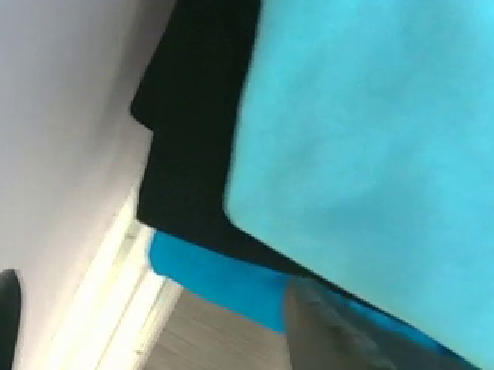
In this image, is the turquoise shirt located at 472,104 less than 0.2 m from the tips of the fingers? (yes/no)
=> yes
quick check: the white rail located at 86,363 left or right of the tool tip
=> left
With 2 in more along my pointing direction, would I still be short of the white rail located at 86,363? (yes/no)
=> yes
